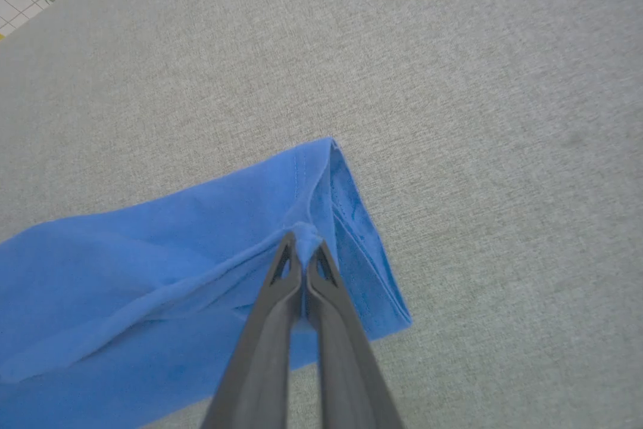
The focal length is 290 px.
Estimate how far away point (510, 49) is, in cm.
15.0
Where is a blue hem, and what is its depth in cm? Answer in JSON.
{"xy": [328, 196], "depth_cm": 12.6}
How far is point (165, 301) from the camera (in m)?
0.138
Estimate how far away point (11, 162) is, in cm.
22.7
